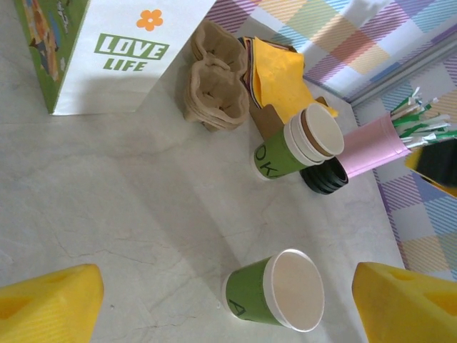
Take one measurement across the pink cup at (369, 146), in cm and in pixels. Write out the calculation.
Physical size ≈ 9.7 cm
Edges: (360, 127), (379, 165)
Size in pixels = √((379 − 360)² + (165 − 127)²) = 42 px
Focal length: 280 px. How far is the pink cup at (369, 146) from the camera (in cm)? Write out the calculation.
Depth = focal length × physical size ÷ size in pixels = 280 × 9.7 ÷ 42 = 64.7 cm
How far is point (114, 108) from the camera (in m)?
0.374
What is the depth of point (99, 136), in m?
0.358
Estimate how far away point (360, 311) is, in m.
0.089
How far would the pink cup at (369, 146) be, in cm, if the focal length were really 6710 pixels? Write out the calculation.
Depth = focal length × physical size ÷ size in pixels = 6710 × 9.7 ÷ 42 = 1549.7 cm
